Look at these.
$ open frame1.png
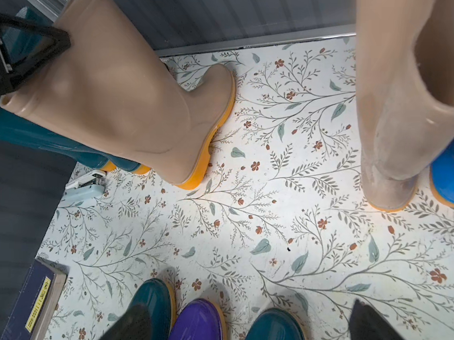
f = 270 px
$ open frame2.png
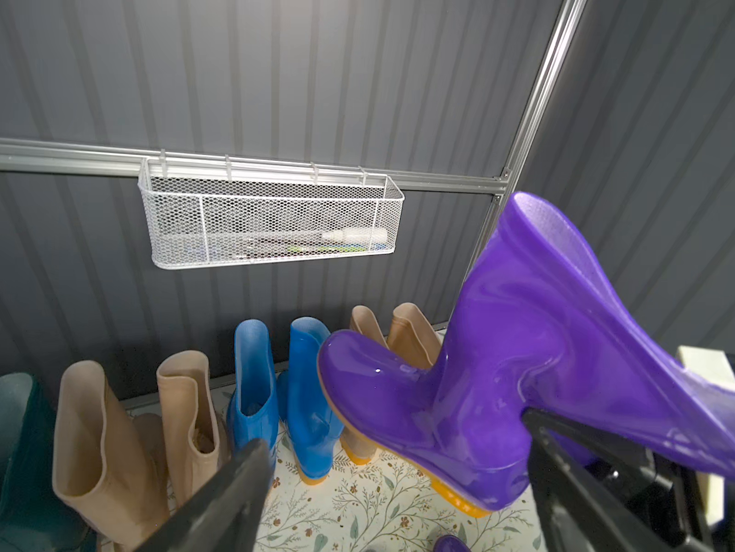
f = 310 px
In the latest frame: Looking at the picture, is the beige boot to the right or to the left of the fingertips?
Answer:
left
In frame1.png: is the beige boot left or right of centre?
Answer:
left
